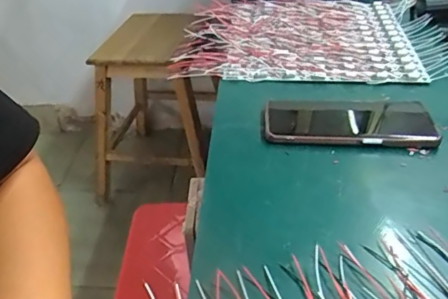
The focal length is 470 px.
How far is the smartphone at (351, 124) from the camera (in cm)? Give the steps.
Opposite edges: (262, 126), (436, 126)
Physical size across the line of sight ≈ 17.9 cm
Size in the image = 436 - 262 = 174 px
Depth = focal length × physical size / size in the image = 470 × 17.9 / 174 = 48.4 cm
